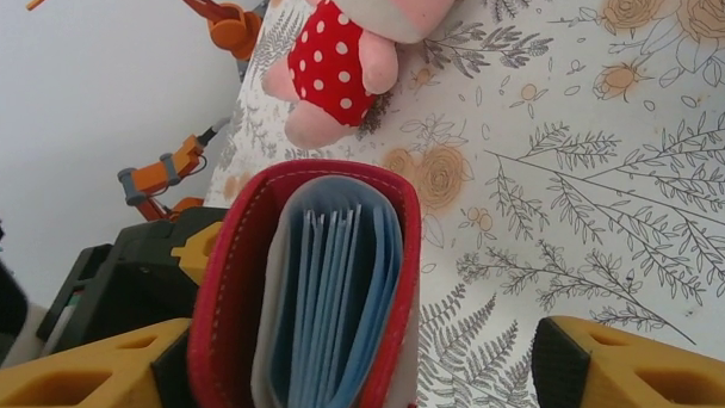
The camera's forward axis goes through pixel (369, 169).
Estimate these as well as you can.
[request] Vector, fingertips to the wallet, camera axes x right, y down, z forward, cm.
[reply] (-1.2, -0.4, -1.1)
